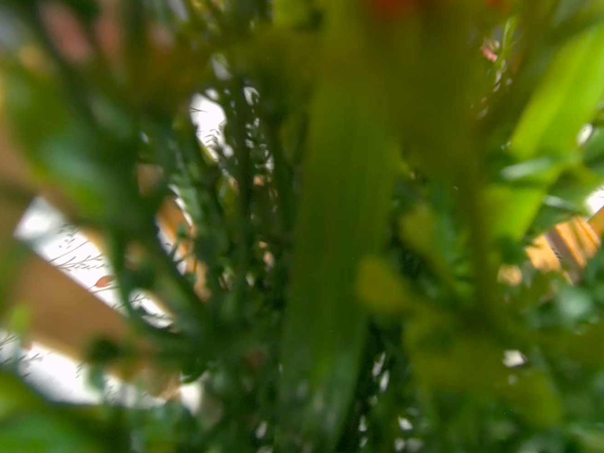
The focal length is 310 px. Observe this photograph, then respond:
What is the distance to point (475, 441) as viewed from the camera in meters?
0.057

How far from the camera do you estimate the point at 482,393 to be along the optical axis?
51mm

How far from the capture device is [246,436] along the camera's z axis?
88 mm

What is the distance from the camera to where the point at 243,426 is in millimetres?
88

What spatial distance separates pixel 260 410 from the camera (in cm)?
8.7
